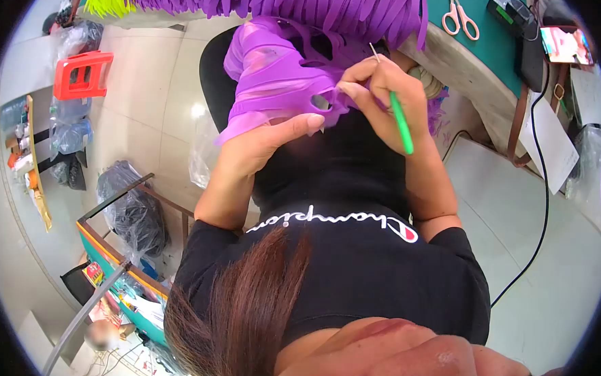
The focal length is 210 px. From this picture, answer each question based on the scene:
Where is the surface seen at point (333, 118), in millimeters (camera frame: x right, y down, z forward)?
(37, -80, 229)

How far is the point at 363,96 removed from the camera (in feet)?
0.610

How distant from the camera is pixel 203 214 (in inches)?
12.32

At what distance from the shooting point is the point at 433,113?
714 mm

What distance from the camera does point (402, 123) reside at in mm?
174

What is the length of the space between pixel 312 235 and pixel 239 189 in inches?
4.18

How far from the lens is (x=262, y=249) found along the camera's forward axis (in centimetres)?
21.7

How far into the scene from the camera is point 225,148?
0.663 ft

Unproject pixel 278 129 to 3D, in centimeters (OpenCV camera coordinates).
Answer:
(-2.1, -5.6, 19.4)

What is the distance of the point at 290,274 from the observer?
0.639ft

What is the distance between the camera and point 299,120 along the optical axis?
0.651 ft

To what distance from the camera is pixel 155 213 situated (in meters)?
1.269

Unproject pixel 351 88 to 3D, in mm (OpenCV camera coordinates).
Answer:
(51, -99, 189)

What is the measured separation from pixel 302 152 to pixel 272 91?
244 mm
